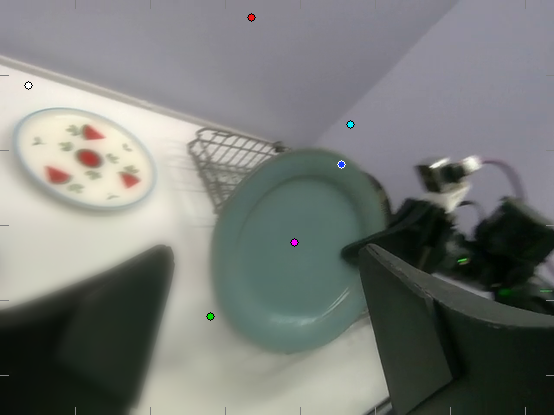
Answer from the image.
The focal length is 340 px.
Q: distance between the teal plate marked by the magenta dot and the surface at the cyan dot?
~76.8 cm

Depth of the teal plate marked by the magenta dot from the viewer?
~35.6 cm

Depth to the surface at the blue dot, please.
~36.0 cm

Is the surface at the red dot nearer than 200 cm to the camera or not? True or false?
true

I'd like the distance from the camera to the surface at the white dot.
~55.7 cm

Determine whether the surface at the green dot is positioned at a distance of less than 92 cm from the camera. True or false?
true

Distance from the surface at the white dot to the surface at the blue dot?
~54.5 cm

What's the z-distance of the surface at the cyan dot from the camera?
~103.3 cm

